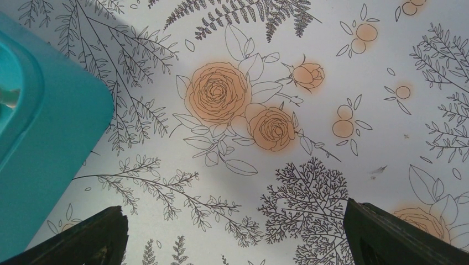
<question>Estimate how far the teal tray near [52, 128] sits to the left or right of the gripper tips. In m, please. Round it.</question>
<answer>0.09 m left</answer>
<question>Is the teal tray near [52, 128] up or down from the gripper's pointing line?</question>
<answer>up</answer>
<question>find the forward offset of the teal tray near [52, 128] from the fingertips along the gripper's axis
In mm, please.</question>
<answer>28 mm</answer>
